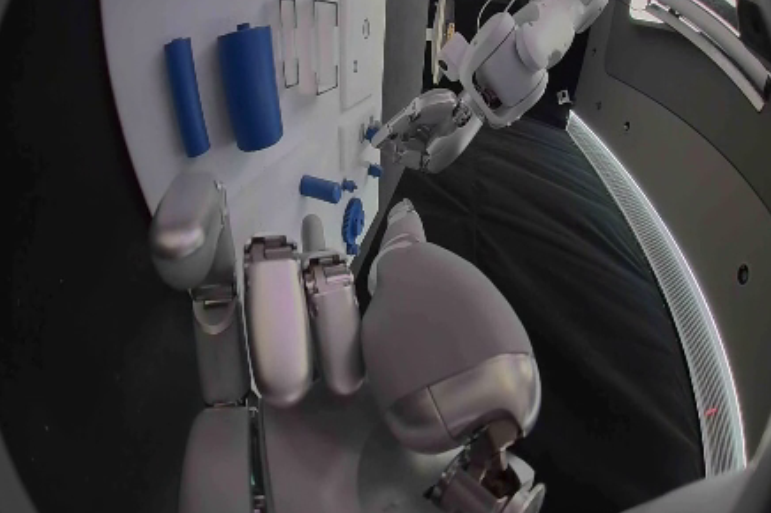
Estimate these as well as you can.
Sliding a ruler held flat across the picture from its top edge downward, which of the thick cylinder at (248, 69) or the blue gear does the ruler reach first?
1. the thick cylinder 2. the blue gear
1
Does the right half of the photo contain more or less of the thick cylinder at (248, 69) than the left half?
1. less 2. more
1
